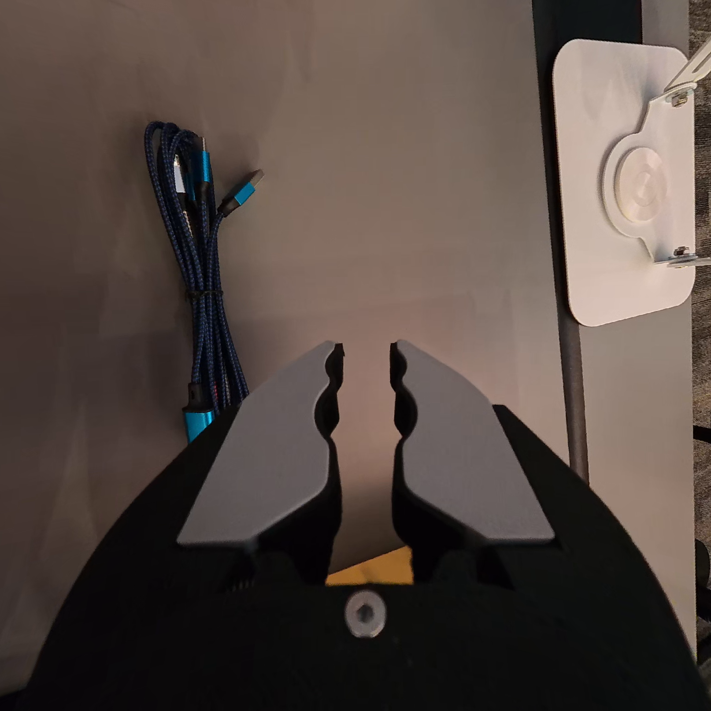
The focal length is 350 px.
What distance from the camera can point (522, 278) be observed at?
28.5cm

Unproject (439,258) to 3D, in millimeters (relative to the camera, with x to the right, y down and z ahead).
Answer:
(63, -71, 262)

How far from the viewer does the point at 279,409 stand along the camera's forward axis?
0.10 meters

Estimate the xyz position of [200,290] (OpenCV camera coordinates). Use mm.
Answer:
(-82, -34, 194)

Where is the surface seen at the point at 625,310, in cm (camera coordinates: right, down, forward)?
(25.0, -4.1, 31.9)

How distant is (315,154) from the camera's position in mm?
230

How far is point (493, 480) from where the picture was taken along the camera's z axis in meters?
0.07

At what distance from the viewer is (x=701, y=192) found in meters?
1.38

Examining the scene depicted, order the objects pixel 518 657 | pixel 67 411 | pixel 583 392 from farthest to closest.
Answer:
pixel 583 392 → pixel 67 411 → pixel 518 657

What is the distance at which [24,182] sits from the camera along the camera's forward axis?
18.9cm

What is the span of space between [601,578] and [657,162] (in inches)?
15.40

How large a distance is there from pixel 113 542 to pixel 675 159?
1.543 feet

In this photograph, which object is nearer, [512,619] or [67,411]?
[512,619]

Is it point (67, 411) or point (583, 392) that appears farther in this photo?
point (583, 392)

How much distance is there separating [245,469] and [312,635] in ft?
0.12

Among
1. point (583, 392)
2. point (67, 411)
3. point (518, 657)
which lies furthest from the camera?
point (583, 392)

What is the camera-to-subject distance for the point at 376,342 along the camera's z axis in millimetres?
252

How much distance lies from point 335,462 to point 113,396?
184 millimetres

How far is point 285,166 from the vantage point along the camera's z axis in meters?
0.23

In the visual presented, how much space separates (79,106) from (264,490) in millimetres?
231

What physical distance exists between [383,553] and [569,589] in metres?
0.24

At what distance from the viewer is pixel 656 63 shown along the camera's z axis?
0.995 feet
